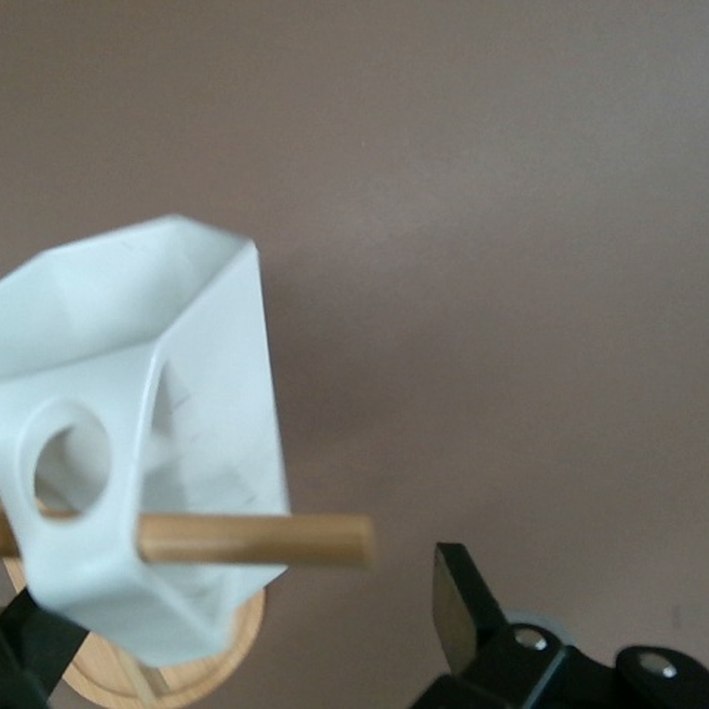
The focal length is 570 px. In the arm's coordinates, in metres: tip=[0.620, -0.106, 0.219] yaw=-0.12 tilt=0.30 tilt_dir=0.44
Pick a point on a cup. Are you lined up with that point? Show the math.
Cup: pixel (216, 443)
Going straight down, the gripper lands at: (265, 577)
Offset right in the image ~ -0.017 m
Offset up in the image ~ 0.041 m
Image right, in the arm's axes = (cos(yaw), sin(yaw)) = (cos(-0.12), sin(-0.12)) = (0.993, -0.120)
Image up, in the arm's axes = (-sin(yaw), cos(yaw)) = (0.120, 0.993)
Move = offset right * image right + offset up * image up = -0.017 * (0.993, -0.120) + 0.041 * (0.120, 0.993) = (-0.012, 0.043) m
New position = tip + move = (0.620, -0.106) + (-0.012, 0.043) = (0.608, -0.063) m
Length of the move = sqrt((-0.012)**2 + 0.043**2) = 0.045 m
Lined up (within 0.02 m)? 0.045 >= 0.02, so no
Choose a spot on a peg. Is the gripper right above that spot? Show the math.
Peg: pixel (268, 539)
Going straight down, the gripper lands at: (265, 577)
Offset right in the image ~ -0.011 m
Offset up in the image ~ 0.026 m
Image right, in the arm's axes = (cos(yaw), sin(yaw)) = (cos(-0.12), sin(-0.12)) = (0.993, -0.120)
Image up, in the arm's axes = (-sin(yaw), cos(yaw)) = (0.120, 0.993)
Move = offset right * image right + offset up * image up = -0.011 * (0.993, -0.120) + 0.026 * (0.120, 0.993) = (-0.008, 0.027) m
New position = tip + move = (0.620, -0.106) + (-0.008, 0.027) = (0.612, -0.079) m
Length of the move = sqrt((-0.008)**2 + 0.027**2) = 0.028 m
Lined up (within 0.02 m)? 0.028 >= 0.02, so no
